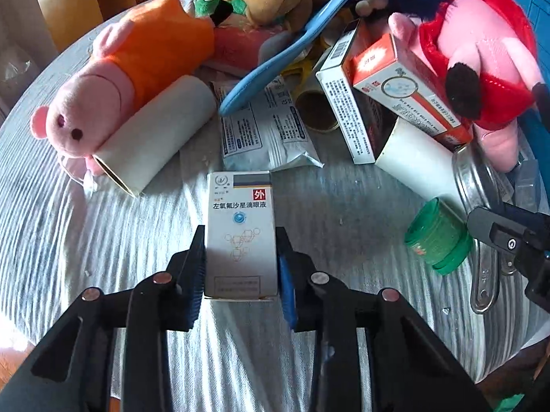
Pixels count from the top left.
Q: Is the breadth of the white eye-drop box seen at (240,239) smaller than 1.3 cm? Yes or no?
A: no
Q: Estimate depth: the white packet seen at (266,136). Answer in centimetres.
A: about 17.7 cm
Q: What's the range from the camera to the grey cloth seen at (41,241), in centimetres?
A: about 14.9 cm
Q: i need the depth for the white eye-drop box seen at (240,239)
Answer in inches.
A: about 4.1 in
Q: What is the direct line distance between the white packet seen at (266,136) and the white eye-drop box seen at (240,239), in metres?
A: about 0.095 m
